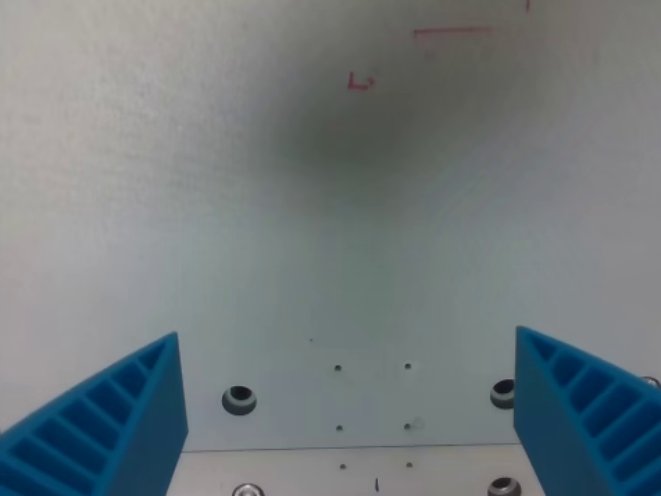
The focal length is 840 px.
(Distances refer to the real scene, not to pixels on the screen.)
Q1. What's the spatial distance between pixel (x=161, y=199) and pixel (x=589, y=157)? Roughly is fine.
A1. roughly 20 centimetres

Q2. Please tell me the depth of pixel (x=470, y=478) as seen from the camera. Roughly is fine.
A2. roughly 45 centimetres

Q3. Tell me the distance between the camera and pixel (x=90, y=13). Roughly is fine.
A3. roughly 37 centimetres

Q4. Compute the norm of the vector from pixel (x=132, y=6) to pixel (x=90, y=13). Roughly is fine.
A4. roughly 2 centimetres

Q5. Report the point-to-point distance between pixel (x=601, y=36) and pixel (x=520, y=40). Roughly is fine.
A5. roughly 4 centimetres

